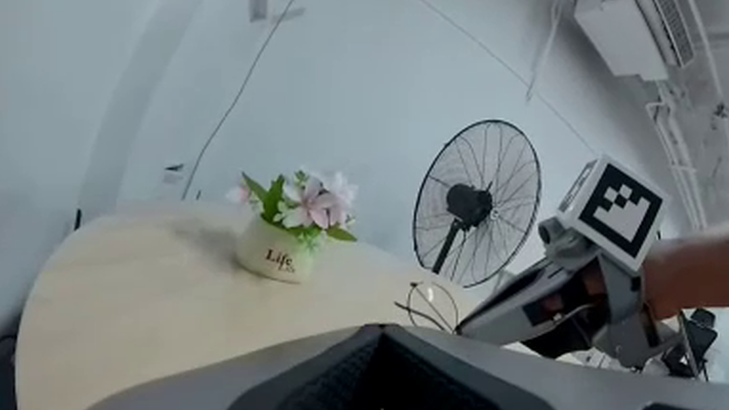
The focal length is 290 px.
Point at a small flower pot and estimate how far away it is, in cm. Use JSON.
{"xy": [270, 252], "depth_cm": 39.6}
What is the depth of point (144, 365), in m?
0.153
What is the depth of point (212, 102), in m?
1.249
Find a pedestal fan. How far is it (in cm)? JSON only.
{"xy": [478, 205], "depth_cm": 124.5}
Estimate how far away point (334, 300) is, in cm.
42.6
